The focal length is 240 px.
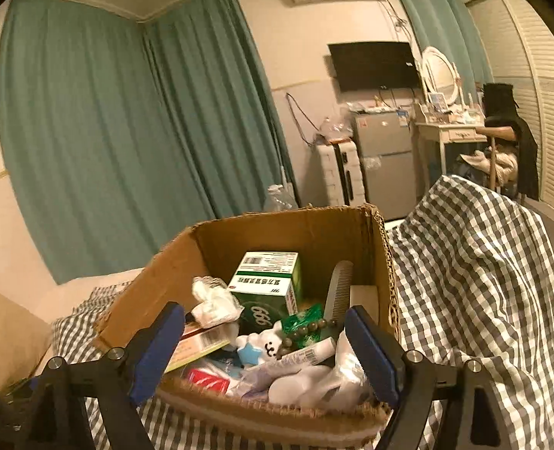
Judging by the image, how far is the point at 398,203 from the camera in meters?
1.61

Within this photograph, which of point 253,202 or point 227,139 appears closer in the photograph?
point 227,139

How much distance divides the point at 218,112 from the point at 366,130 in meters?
1.25

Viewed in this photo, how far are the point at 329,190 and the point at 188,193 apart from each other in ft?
4.11

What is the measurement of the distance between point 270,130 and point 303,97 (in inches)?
16.22

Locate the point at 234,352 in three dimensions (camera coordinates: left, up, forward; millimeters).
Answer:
(50, -152, 253)

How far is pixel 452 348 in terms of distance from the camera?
0.19 m

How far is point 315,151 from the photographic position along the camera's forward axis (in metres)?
1.83

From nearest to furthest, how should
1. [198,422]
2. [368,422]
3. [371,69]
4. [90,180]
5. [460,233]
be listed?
[368,422] → [198,422] → [460,233] → [90,180] → [371,69]

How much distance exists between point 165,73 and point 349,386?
242.9 centimetres

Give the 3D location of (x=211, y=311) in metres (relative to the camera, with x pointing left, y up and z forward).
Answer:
(0.070, -0.093, 0.236)

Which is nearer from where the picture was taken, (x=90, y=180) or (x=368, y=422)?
(x=368, y=422)

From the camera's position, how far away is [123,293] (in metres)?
0.22

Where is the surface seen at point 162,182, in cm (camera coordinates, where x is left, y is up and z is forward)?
(90.2, 34.8, 170.8)

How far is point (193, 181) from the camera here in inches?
82.86

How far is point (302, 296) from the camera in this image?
0.33 meters

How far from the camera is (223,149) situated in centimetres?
201.7

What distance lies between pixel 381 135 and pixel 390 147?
108mm

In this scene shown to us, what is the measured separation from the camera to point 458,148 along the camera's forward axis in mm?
1305

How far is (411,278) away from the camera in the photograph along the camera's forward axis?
1.006ft

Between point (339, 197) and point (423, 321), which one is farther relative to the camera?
point (339, 197)

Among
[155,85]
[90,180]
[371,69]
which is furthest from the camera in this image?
[155,85]

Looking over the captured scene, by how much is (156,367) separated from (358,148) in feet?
5.51
